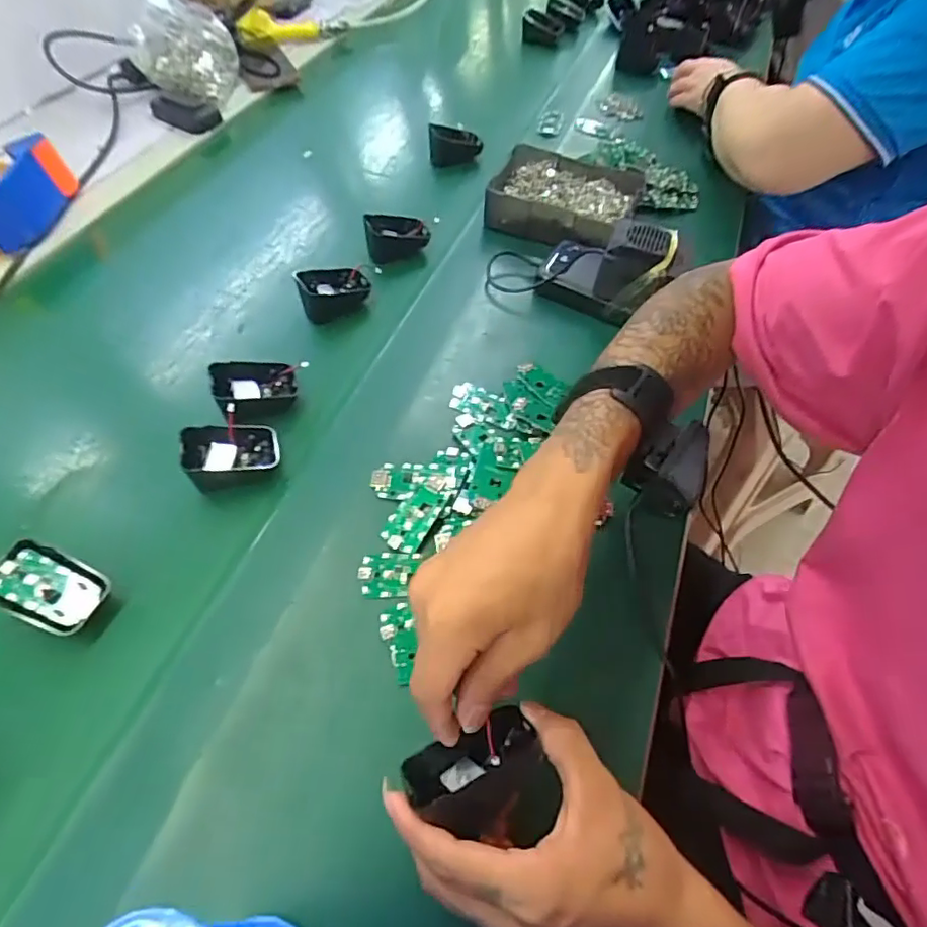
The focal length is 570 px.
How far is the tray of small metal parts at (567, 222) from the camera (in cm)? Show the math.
Edge pixels: (490, 181), (630, 216)
Actual size ≈ 16.4 cm
Apparent size = √((630 − 490)² + (216 − 181)²) = 144 px
Depth = focal length × actual size / apparent size = 570 × 16.4 / 144 = 64.9 cm
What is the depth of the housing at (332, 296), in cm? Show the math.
Edge pixels: (297, 287), (371, 287)
Actual size ≈ 7.4 cm
Apparent size = 371 − 297 = 74 px
Depth = focal length × actual size / apparent size = 570 × 7.4 / 74 = 57.0 cm
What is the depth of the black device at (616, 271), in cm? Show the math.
Edge pixels: (575, 309), (673, 229)
Actual size ≈ 12.4 cm
Apparent size = √((673 − 575)² + (309 − 229)²) = 127 px
Depth = focal length × actual size / apparent size = 570 × 12.4 / 127 = 55.7 cm
